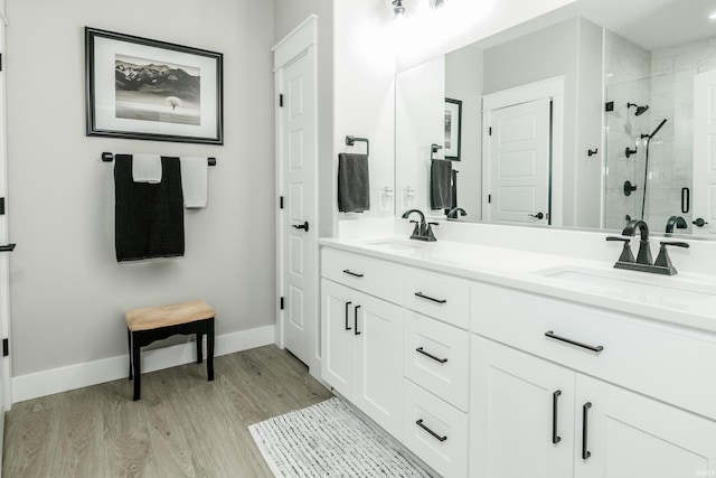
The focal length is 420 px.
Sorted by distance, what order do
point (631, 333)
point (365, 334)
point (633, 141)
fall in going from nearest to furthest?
1. point (631, 333)
2. point (633, 141)
3. point (365, 334)

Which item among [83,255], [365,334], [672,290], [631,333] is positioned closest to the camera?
[631,333]

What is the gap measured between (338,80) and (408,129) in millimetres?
523

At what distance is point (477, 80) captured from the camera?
218 centimetres

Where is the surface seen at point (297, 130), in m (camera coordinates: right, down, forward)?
(-0.40, -0.72, 2.79)

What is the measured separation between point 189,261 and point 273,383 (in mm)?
977

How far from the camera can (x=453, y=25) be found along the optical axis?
2.27m

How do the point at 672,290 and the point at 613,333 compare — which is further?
the point at 672,290

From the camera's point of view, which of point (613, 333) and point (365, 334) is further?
point (365, 334)

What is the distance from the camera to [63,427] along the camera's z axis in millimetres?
2082

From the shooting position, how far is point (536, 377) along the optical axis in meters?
1.23

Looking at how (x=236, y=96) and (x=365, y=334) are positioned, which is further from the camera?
(x=236, y=96)

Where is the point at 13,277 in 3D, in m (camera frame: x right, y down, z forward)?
(-1.86, 0.21, 2.29)

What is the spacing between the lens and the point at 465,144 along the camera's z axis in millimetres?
2242

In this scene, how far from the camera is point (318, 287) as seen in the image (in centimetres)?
254

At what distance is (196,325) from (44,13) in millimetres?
1881

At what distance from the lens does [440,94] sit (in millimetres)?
2369

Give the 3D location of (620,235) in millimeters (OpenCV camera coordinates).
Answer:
(988, -13, 1595)

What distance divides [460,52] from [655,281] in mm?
1485

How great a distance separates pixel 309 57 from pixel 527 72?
1.29m

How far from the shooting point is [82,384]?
250cm

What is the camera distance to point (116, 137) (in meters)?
2.51

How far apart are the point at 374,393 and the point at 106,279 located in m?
1.75
